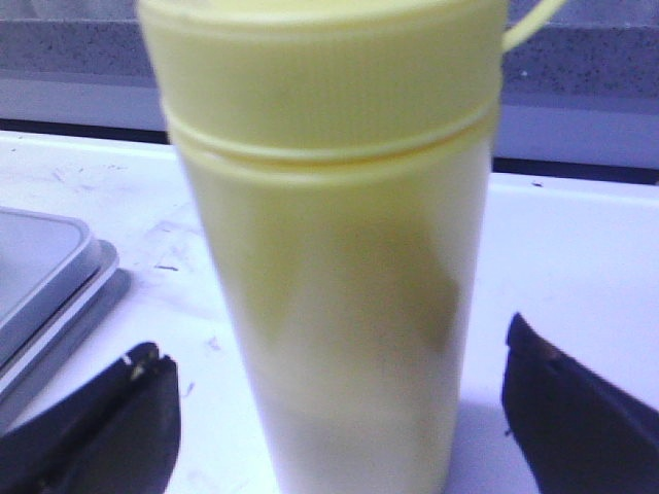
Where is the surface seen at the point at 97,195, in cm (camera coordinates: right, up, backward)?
(-15.8, 2.8, -35.2)

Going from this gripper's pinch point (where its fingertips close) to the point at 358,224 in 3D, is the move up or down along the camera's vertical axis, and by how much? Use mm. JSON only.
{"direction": "up", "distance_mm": 34}

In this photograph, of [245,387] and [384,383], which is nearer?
[384,383]

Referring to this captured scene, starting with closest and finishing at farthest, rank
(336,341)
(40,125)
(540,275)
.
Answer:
1. (336,341)
2. (540,275)
3. (40,125)

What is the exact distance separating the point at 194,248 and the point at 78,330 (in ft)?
0.252

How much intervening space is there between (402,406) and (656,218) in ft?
0.805

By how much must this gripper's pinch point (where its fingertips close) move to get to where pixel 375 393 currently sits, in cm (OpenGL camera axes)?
(0.9, -0.5, -0.3)

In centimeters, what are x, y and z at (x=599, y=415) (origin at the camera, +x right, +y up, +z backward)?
(4.2, -2.8, -7.9)

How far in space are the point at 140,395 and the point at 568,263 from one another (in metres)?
0.237

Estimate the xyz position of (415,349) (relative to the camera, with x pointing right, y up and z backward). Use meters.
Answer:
(0.020, -0.026, -0.116)

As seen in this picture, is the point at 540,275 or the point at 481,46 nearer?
the point at 481,46

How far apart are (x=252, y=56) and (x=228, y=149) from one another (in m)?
0.018

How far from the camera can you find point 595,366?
8.57 inches

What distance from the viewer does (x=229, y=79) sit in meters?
0.077

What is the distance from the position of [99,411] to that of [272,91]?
59mm

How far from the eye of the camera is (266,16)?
7.2 centimetres

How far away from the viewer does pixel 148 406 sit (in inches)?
3.99

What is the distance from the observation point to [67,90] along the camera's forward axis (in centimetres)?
40.2

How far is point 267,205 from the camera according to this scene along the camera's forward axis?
8.8 cm

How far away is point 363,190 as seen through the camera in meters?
0.085

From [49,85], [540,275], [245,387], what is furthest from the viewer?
[49,85]

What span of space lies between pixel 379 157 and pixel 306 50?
2.1 cm

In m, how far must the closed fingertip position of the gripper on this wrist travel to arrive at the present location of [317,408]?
0.014

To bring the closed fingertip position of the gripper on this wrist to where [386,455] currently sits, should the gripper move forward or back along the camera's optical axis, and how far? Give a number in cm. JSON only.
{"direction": "forward", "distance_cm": 2.2}

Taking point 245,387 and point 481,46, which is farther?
point 245,387

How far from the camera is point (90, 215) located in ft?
1.092

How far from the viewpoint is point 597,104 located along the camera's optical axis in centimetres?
30.1
